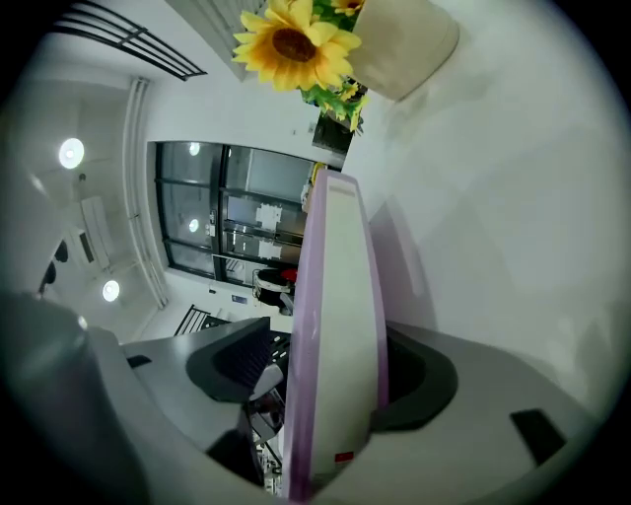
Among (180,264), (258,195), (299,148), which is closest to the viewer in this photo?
(299,148)

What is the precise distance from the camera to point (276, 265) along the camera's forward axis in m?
3.711

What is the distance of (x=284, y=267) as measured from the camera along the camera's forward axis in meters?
3.757

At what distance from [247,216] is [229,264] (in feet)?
5.043

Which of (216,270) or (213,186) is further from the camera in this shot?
(216,270)

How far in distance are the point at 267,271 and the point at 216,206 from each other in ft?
6.181

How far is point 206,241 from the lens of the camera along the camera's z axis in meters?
3.285

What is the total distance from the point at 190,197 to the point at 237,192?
1.227 metres

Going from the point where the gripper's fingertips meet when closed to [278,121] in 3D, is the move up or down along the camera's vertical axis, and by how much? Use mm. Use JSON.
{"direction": "up", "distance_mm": 2176}

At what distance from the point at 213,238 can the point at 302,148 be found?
2.830 meters

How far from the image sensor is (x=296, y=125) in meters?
2.102

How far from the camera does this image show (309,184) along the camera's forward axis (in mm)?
2589

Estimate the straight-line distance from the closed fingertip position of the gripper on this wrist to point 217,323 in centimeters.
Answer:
48.9

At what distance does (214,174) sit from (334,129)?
8.215ft

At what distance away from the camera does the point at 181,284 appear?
3500 mm

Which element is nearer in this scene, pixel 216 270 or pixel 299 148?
pixel 299 148

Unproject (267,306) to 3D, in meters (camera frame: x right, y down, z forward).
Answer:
(-1.434, 1.726, 4.043)

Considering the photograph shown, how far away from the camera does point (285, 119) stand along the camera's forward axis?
2.032 m

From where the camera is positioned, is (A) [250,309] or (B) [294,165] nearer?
(B) [294,165]

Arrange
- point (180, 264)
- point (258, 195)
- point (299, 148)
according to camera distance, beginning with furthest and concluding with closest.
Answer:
1. point (180, 264)
2. point (258, 195)
3. point (299, 148)

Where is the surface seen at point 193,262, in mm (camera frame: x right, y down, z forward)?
(-3584, 462, 3590)

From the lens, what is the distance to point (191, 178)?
2.506 metres

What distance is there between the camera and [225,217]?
3029 mm

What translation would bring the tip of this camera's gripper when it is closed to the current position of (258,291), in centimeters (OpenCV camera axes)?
(-145.4, 106.5, 340.8)

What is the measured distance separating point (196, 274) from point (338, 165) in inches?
187.38

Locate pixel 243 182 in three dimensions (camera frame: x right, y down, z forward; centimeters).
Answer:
(-151.9, -131.7, 273.7)
